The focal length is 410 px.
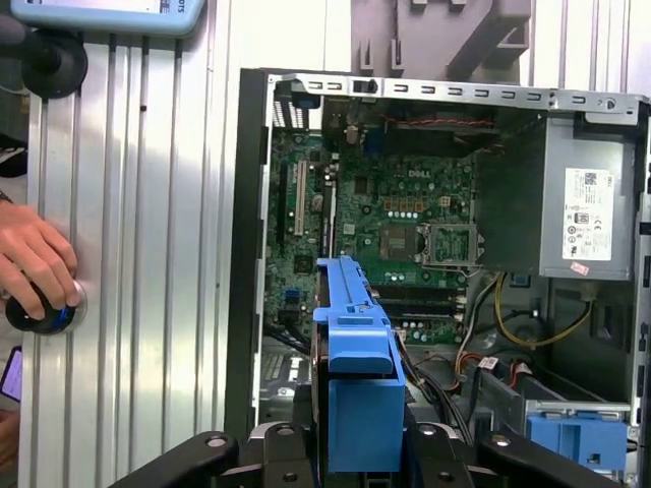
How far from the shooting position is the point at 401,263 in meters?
0.479

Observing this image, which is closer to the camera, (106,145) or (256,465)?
(256,465)

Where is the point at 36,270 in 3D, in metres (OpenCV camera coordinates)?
(-0.304, 0.024, 0.423)

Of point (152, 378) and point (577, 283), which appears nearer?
point (577, 283)

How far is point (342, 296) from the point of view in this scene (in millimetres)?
154

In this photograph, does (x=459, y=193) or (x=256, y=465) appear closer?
(x=256, y=465)

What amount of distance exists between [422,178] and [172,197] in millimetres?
305

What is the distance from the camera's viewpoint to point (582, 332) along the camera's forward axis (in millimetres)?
415

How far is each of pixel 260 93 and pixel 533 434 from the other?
0.355 m

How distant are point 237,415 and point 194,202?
0.893 feet

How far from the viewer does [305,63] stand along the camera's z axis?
0.497 m

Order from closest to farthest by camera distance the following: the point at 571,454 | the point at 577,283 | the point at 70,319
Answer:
the point at 571,454 < the point at 577,283 < the point at 70,319

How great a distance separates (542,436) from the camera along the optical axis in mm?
329

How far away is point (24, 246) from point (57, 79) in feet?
0.680

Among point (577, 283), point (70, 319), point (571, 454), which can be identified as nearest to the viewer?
point (571, 454)

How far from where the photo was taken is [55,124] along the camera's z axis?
490 mm

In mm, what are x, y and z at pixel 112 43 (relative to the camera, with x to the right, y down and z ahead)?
(-259, -253, 491)

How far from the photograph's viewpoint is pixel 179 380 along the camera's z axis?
1.621ft

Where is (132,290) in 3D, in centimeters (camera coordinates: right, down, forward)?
(-23.3, 5.1, 49.3)

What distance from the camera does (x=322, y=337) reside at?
0.128 meters

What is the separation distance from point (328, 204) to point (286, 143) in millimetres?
96

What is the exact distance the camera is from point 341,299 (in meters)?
0.151

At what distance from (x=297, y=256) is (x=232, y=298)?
0.164 m
